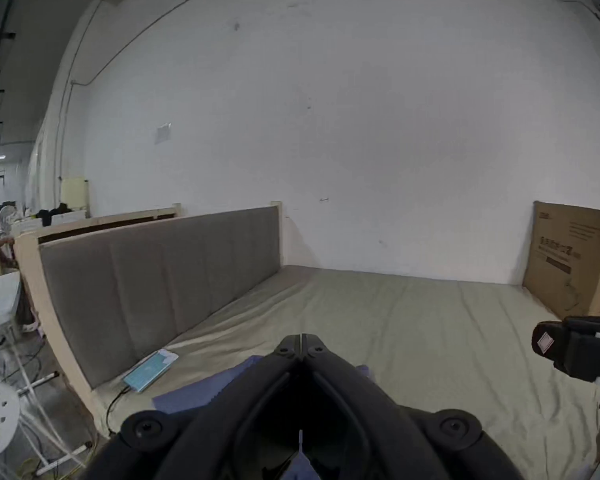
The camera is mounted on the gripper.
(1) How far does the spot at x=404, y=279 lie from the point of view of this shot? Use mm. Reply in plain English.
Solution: The camera is separated from the spot at x=404, y=279 by 1083 mm.
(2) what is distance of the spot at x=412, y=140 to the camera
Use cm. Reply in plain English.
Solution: In camera coordinates, the spot at x=412, y=140 has a depth of 100.1 cm.
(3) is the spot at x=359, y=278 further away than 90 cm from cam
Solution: yes
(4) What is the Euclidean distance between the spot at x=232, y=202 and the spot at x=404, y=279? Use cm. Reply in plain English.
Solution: The estimated distance from the spot at x=404, y=279 to the spot at x=232, y=202 is 114.5 cm.
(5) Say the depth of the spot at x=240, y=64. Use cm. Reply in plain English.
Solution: The spot at x=240, y=64 is at a depth of 122.3 cm.
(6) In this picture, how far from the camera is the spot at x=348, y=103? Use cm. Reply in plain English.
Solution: The camera sees the spot at x=348, y=103 at a depth of 107.2 cm.
